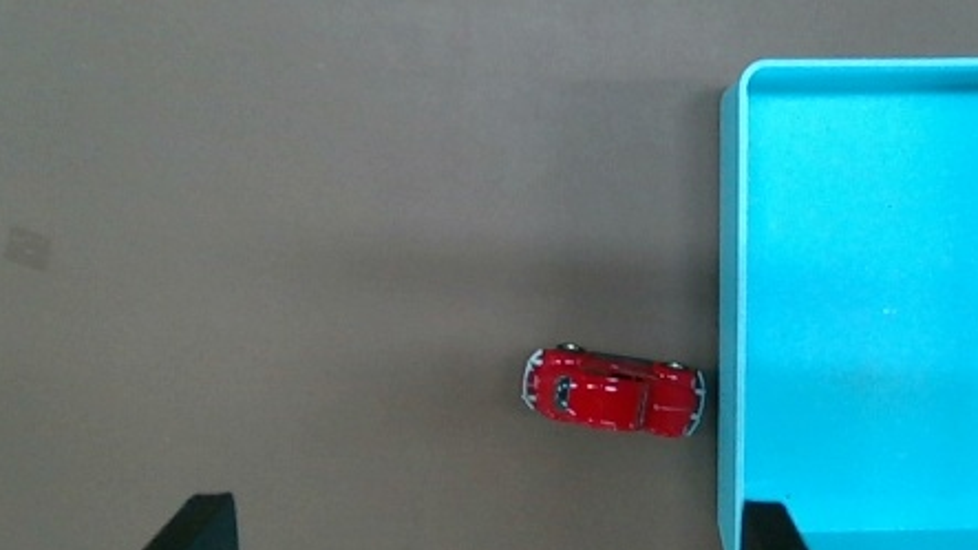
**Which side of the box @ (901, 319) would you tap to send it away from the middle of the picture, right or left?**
Left

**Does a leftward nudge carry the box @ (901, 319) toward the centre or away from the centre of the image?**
Toward the centre

